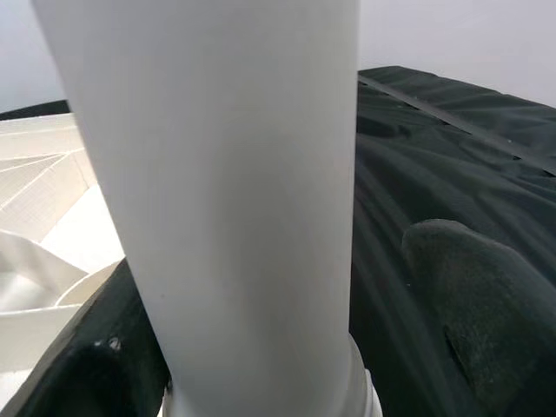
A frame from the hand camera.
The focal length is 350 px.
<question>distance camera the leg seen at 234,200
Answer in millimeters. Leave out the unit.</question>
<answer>51</answer>
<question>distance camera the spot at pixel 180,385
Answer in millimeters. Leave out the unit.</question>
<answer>67</answer>
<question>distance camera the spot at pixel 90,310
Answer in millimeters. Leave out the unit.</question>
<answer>61</answer>
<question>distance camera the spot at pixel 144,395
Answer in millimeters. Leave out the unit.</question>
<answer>62</answer>
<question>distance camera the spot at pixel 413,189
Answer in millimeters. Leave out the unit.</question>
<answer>228</answer>
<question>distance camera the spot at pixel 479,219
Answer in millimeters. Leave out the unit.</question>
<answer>189</answer>
